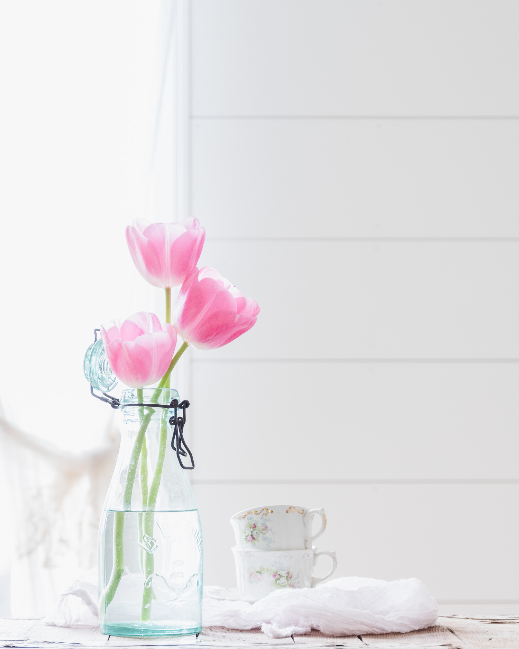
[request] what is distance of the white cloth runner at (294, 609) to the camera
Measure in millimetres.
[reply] 803 millimetres
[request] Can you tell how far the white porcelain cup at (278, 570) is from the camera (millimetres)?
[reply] 886 millimetres
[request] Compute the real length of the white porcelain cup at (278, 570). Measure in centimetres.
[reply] 9.3 centimetres
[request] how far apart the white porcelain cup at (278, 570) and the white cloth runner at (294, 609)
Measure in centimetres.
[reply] 8.5 centimetres
